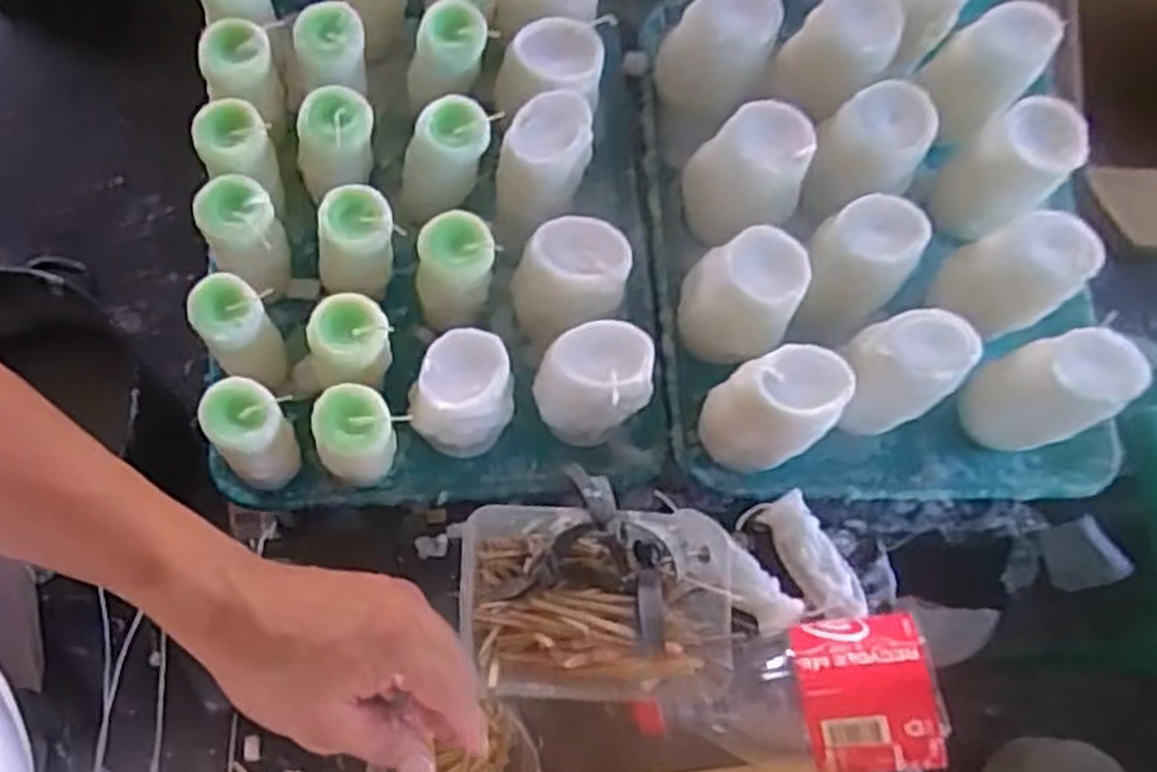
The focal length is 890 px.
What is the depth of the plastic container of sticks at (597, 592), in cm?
57.7
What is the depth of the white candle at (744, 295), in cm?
66.2
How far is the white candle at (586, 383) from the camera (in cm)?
64.9
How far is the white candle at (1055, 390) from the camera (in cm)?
64.9
